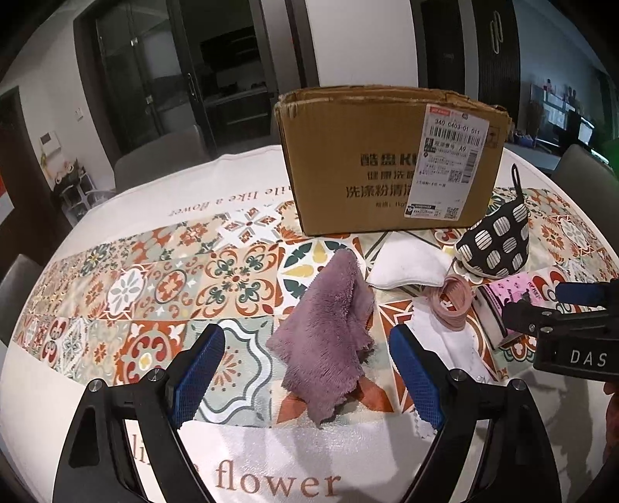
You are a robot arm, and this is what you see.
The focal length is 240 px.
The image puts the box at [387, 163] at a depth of 20 cm.
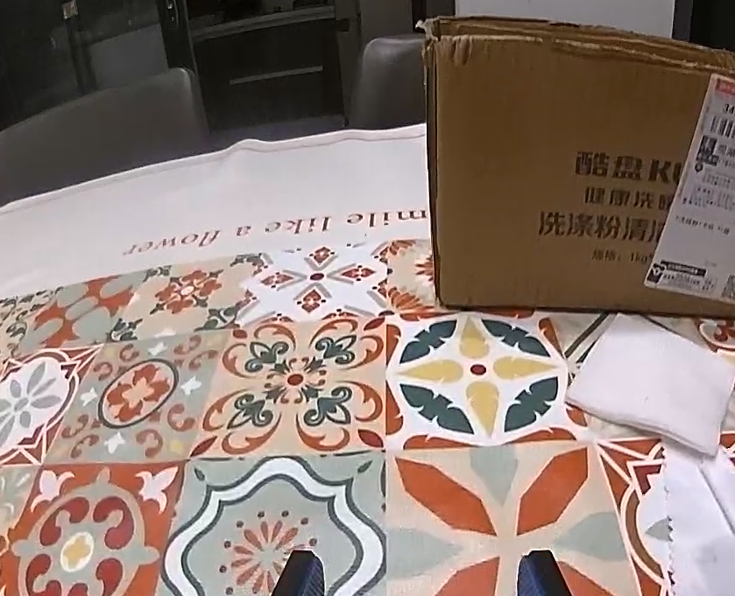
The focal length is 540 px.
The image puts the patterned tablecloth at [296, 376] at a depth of 27 cm.
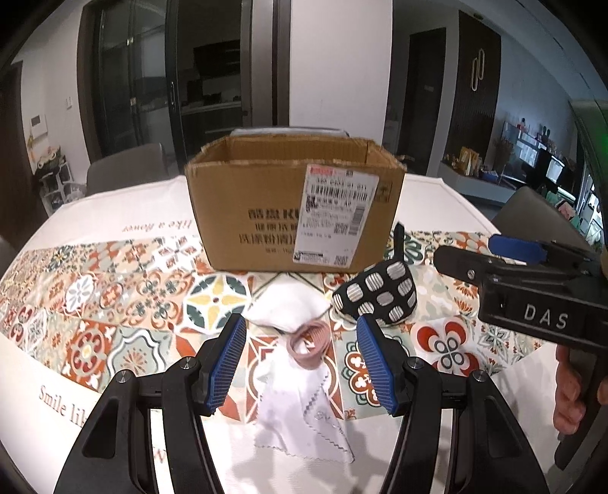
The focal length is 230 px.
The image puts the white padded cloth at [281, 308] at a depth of 24 cm.
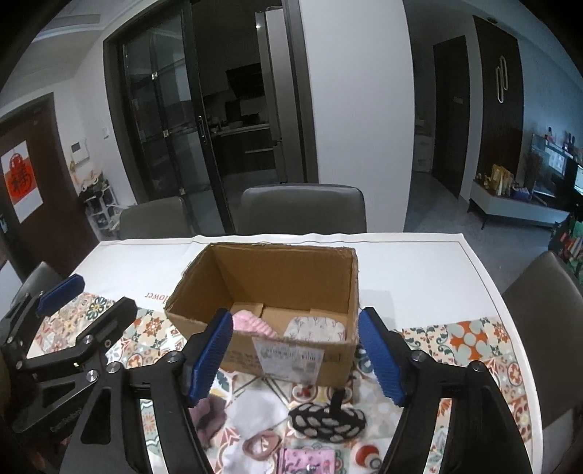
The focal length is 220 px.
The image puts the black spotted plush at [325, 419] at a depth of 19 cm.
